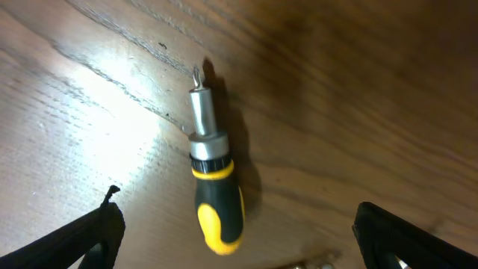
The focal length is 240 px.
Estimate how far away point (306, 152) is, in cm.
15.4
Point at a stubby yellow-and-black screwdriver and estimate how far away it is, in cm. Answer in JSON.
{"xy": [219, 202], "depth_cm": 14.0}
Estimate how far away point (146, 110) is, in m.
0.14
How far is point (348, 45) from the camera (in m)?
0.12
